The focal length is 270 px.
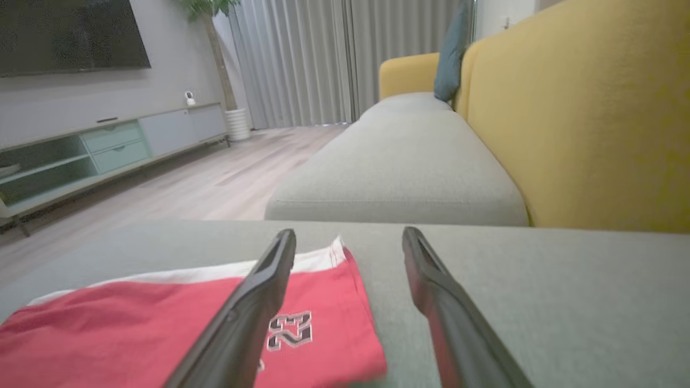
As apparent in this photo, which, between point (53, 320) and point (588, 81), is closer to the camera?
point (53, 320)

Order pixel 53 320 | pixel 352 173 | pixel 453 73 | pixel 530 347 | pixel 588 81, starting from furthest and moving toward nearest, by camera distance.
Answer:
pixel 453 73 > pixel 352 173 > pixel 588 81 > pixel 53 320 > pixel 530 347

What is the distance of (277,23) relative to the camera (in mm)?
3350

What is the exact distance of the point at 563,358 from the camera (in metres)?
0.166

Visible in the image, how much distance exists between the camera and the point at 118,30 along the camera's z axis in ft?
6.943

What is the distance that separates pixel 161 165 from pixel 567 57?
3.111m

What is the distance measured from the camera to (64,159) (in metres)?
1.631

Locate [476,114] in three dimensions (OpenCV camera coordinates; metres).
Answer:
(0.528, -0.407, 1.061)

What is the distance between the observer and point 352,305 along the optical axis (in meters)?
0.204

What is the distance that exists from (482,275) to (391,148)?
1.803 ft

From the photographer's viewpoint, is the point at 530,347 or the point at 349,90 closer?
the point at 530,347

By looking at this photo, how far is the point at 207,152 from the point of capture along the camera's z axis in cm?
291.9

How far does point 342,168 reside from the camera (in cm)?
64.9

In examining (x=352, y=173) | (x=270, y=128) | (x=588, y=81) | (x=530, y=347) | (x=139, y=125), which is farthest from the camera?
(x=270, y=128)

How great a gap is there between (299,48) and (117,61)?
2050mm

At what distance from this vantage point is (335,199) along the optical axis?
0.563 meters

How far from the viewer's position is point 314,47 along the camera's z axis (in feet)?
11.092

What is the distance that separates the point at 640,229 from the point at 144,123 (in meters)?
2.793

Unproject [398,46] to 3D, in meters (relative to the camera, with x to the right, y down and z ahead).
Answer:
(0.635, -2.043, 3.177)

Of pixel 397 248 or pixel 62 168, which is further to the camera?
pixel 62 168

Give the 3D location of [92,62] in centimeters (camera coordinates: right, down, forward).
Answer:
(-195.7, -118.7, 194.6)

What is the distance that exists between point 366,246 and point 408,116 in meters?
1.055

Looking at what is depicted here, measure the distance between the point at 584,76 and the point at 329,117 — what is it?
3.637 metres
